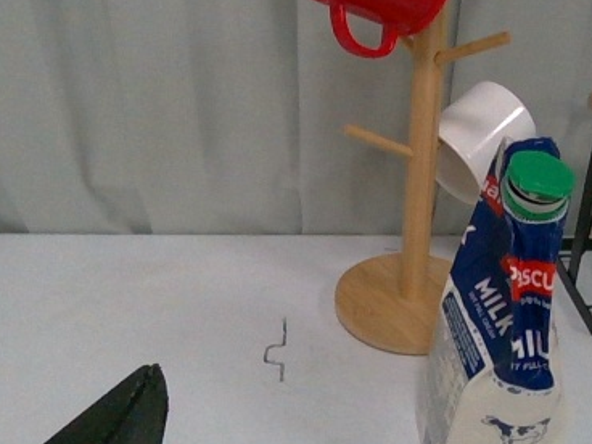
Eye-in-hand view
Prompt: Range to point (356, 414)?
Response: 17.0 inches

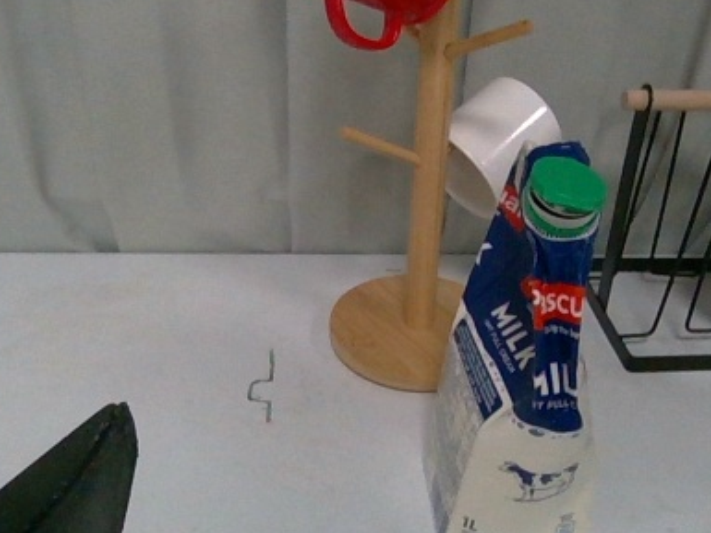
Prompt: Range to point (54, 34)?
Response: 19.8 inches

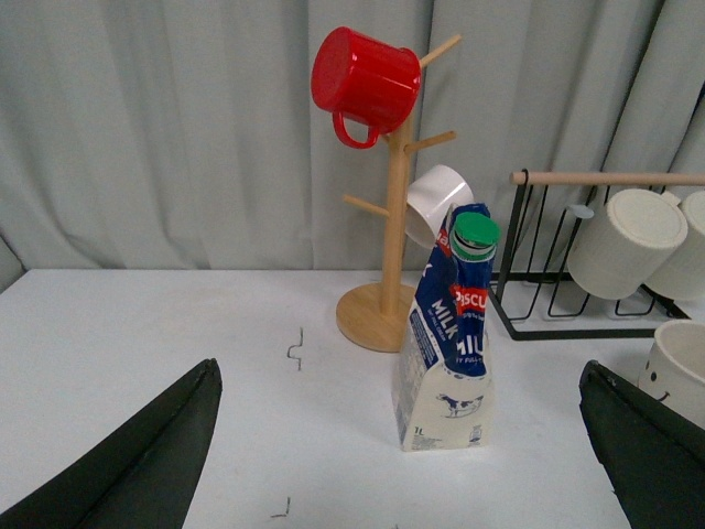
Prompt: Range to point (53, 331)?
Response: 20.1 inches

